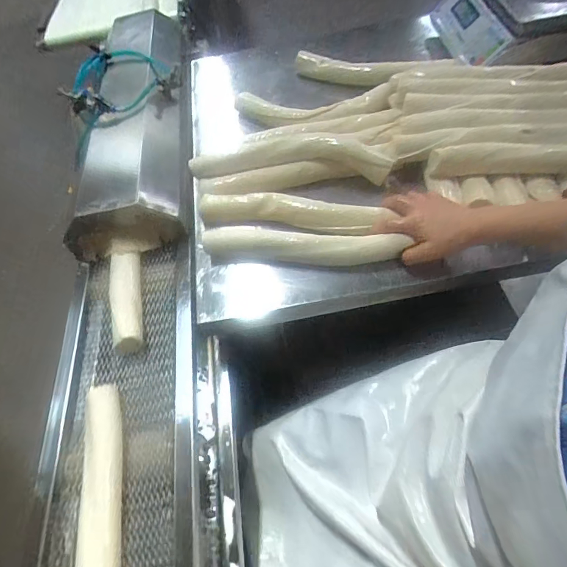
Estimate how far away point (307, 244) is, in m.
0.62
